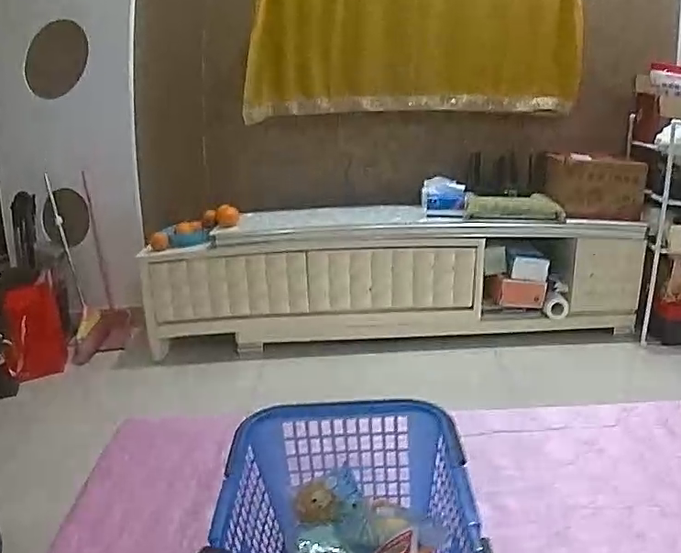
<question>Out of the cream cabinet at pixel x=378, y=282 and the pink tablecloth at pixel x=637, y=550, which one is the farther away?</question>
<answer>cream cabinet</answer>
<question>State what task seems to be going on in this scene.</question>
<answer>Items seem to be being collected in, or taken out of, a plastic basket in a living room.</answer>
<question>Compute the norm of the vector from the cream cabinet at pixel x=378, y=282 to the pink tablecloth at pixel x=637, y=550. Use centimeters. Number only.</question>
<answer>142</answer>
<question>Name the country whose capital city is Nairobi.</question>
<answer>Kenya</answer>
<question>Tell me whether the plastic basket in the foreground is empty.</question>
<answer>No, it has items inside.</answer>
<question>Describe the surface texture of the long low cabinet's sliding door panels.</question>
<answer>The panels have a padded, tufted look divided into rows of raised sections.</answer>
